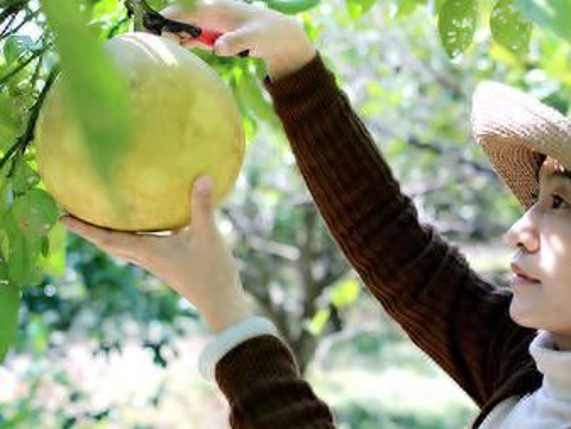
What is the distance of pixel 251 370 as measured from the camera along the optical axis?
1289 millimetres

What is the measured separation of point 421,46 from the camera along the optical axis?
16.1 ft

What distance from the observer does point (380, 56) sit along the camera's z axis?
16.5ft

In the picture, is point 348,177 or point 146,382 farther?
point 146,382

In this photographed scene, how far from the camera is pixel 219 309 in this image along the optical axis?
4.20 ft

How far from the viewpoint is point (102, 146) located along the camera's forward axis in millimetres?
338

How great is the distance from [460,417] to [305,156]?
21.6 ft

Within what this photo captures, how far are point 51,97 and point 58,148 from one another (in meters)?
0.05

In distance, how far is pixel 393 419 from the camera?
7863 millimetres

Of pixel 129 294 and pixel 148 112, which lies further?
pixel 129 294

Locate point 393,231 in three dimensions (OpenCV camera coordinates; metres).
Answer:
(0.14, 0.02, 1.60)

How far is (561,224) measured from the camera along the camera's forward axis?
1.32m

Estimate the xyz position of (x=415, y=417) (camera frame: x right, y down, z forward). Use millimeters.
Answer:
(847, 1321, 7934)

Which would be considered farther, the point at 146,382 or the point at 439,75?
the point at 146,382

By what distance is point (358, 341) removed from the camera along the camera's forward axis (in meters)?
9.89

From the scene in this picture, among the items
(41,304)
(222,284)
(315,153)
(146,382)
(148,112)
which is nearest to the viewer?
(148,112)

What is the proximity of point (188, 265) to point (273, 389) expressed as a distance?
0.56 feet

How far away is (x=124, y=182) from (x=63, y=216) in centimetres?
21

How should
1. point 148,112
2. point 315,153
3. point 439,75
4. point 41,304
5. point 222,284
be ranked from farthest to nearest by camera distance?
point 439,75 > point 41,304 > point 315,153 > point 222,284 > point 148,112

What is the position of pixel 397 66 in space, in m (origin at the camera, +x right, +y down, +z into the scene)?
(0.34, -0.45, 3.75)

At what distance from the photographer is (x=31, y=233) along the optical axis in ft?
3.51

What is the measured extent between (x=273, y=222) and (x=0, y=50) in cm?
507

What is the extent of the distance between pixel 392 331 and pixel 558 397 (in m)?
8.55
